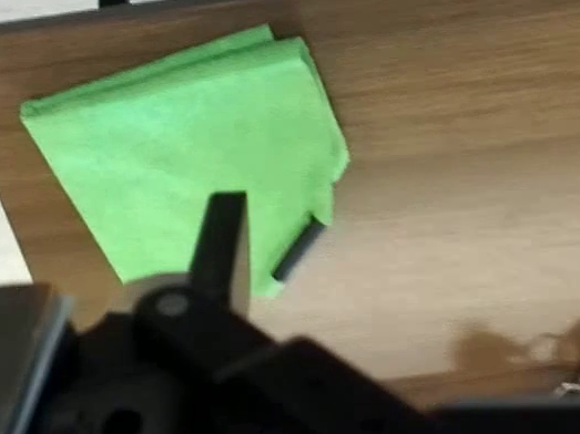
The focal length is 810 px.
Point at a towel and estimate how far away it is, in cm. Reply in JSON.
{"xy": [182, 163], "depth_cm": 44.3}
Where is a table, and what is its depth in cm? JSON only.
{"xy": [512, 61], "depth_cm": 42.9}
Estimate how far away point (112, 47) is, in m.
0.42
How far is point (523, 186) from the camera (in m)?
0.47
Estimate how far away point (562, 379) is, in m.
0.55
